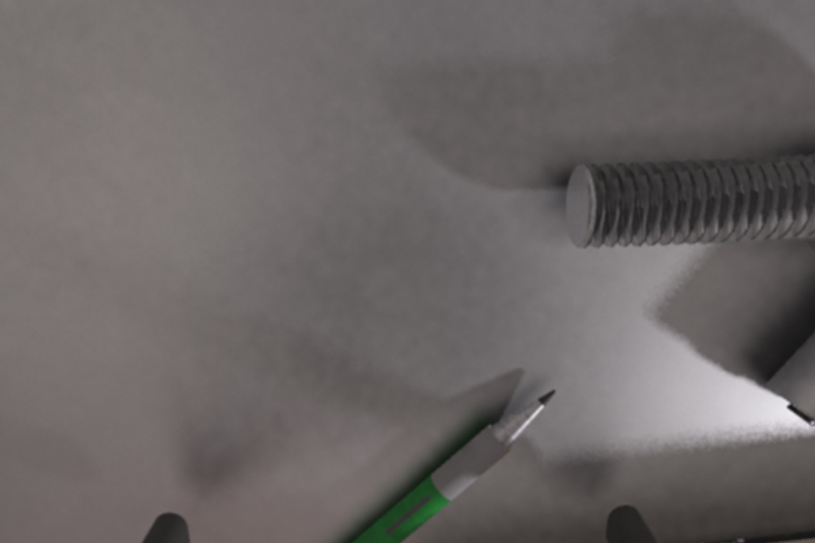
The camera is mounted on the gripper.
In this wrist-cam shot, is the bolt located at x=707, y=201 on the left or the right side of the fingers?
Right.
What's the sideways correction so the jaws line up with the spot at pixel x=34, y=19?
69mm left.
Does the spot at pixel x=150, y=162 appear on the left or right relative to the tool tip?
Left.
